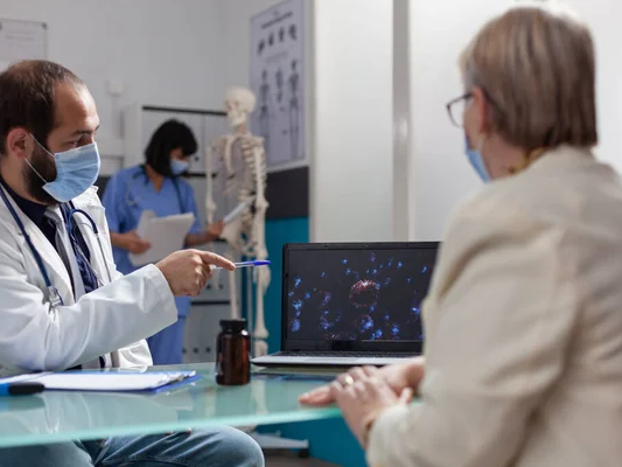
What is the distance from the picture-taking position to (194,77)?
529cm

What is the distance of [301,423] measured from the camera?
4.23 m

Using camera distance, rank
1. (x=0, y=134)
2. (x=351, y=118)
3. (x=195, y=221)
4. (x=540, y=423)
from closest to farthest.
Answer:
(x=540, y=423), (x=0, y=134), (x=351, y=118), (x=195, y=221)

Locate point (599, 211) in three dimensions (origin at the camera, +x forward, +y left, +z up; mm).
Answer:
(962, -306, 23)

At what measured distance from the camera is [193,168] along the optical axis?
194 inches

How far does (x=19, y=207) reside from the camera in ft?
6.13

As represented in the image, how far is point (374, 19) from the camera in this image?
387 cm

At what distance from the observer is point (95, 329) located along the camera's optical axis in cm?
167

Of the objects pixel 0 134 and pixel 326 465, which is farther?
pixel 326 465

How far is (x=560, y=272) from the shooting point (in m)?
0.91

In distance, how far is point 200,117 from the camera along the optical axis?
194 inches

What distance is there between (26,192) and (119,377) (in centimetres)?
58

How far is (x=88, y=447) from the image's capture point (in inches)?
69.0

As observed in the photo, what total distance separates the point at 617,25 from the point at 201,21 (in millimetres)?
3238

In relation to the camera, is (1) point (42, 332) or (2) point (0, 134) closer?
(1) point (42, 332)

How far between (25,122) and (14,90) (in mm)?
69

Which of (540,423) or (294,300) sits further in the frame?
(294,300)

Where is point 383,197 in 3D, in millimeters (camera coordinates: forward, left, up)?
(3890, -311, 153)

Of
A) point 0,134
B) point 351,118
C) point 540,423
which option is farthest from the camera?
point 351,118

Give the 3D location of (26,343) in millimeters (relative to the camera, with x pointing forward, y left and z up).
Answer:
(1607, 506, -196)

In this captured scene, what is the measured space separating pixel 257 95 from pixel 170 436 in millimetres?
3241

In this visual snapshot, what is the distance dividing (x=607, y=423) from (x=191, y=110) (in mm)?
4167

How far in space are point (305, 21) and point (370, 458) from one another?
3562 millimetres
